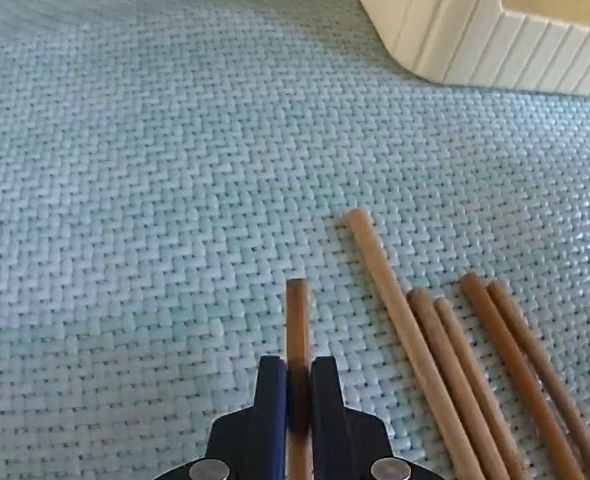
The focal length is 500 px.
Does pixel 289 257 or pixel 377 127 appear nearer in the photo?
pixel 289 257

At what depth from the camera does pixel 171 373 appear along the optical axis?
143 millimetres

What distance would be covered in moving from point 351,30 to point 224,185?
0.124 metres

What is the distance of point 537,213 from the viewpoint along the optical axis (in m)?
0.196

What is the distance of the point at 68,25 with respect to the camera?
0.727 feet

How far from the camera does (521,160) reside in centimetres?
21.3

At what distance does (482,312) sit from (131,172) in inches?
5.33

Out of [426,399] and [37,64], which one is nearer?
[426,399]

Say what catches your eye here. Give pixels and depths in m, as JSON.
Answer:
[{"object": "pale green woven mat", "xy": [36, 160], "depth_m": 0.176}]

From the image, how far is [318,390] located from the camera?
0.102 m

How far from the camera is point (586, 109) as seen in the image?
252 mm

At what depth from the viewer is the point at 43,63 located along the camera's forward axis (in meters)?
0.205

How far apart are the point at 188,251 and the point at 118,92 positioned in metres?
0.085

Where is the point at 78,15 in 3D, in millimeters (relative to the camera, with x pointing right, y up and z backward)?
(-112, 116, -227)

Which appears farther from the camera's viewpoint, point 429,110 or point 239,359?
point 429,110

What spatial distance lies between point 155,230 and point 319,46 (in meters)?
0.129

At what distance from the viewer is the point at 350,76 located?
22.6 cm

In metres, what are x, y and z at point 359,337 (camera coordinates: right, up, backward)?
(0.020, -0.031, -0.157)
